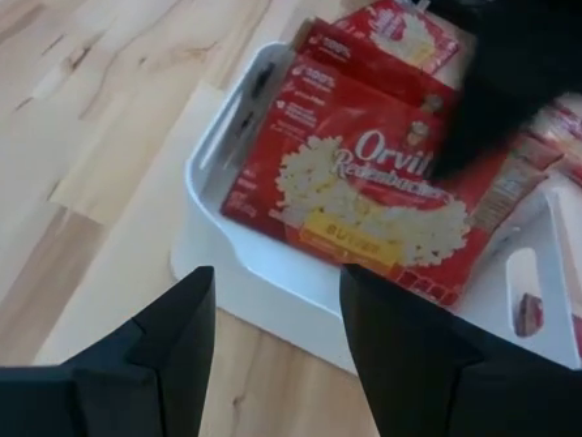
Prompt: Operator question: is the red popcorn bag at <332, 192> on the right of the gripper? True or false?
Response: True.

Prompt: How far is it, along the gripper's heading, from the fingertips to the red popcorn bag at <332, 192>?
Response: Around 5.9 inches.

